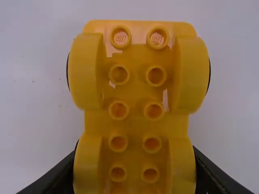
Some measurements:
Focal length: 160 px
Q1. What's the left-right separation from the fingertips to the yellow chassis seen at x=137, y=95 in centimeters? Positive means right.
A1. 0.2

Q2. At what distance from the camera does the yellow chassis seen at x=137, y=95 appear in centimeters?
A2. 7.3

